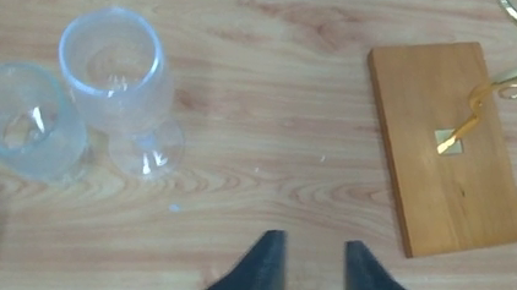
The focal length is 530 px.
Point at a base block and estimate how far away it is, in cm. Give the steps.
Position in the image: (460, 207)
Edges: (428, 45), (467, 248)
Size in the image = √((467 - 428)² + (248 - 45)²) = 207 px
Physical size ≈ 20.8 cm
Depth = focal length × physical size / size in the image = 530 × 20.8 / 207 = 53.3 cm
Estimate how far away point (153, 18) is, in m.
0.518
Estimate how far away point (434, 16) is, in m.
0.576
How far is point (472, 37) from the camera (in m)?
0.578
